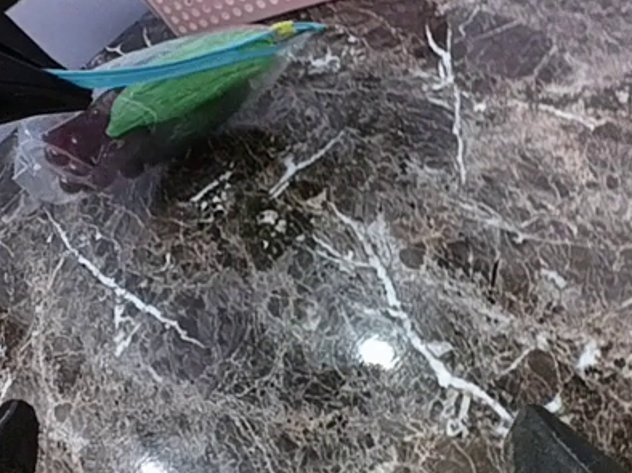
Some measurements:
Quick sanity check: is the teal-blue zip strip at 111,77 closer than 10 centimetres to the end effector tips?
no
